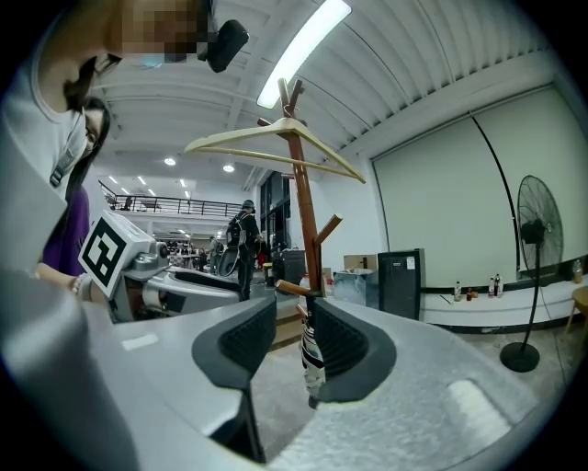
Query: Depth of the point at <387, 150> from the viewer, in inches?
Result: 70.0
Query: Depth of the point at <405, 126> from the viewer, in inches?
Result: 51.1
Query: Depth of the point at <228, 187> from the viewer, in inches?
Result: 241.6
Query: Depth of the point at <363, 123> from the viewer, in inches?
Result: 63.9
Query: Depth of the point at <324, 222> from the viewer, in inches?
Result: 107.6
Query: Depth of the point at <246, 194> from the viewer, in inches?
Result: 256.1
